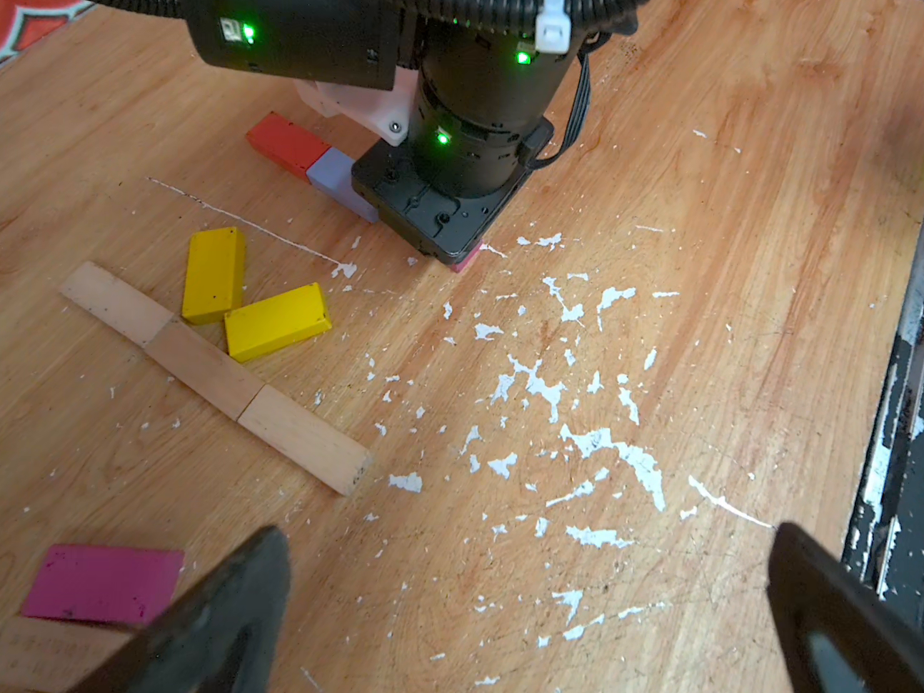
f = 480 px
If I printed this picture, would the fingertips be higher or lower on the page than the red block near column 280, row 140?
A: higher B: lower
B
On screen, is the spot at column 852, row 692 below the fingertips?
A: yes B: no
A
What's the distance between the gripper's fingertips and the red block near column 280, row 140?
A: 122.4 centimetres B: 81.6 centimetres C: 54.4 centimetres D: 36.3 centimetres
D
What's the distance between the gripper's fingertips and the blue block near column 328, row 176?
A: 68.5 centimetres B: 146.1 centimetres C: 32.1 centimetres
C
